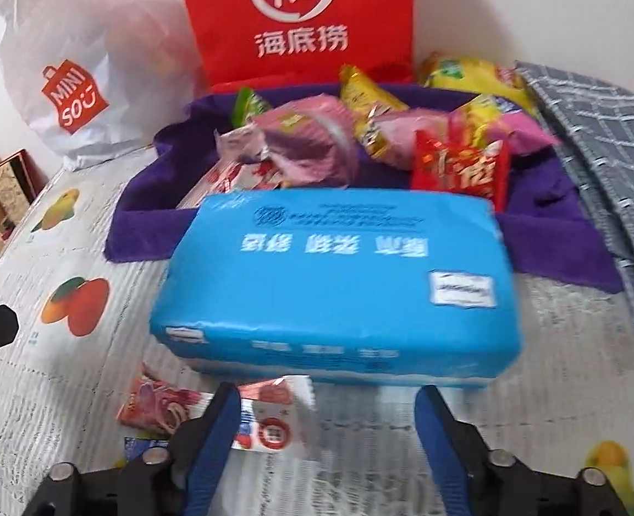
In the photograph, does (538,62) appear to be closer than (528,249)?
No

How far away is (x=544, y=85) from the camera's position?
0.836ft

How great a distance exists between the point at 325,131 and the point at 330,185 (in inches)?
1.40

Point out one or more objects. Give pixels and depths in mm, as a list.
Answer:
- pink snack packet (166, 408): 136 mm
- blue tissue pack (337, 287): 128 mm

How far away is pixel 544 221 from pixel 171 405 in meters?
0.226

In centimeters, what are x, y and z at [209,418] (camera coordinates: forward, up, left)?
(8.6, -4.5, 3.2)

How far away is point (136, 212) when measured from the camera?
0.216 m

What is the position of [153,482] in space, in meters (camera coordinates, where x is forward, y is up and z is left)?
(0.059, -0.050, 0.039)

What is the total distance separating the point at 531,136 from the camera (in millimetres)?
202

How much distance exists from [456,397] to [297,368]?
0.264ft

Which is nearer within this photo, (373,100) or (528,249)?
(528,249)

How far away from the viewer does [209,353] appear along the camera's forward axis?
13.9cm

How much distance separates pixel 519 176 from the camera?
235mm

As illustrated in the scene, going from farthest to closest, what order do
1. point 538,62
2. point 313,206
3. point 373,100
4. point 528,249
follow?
point 538,62 → point 373,100 → point 528,249 → point 313,206

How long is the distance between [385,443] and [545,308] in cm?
12.8

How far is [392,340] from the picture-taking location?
0.115 m

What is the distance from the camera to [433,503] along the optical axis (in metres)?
0.114

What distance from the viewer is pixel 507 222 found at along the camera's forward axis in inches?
6.83
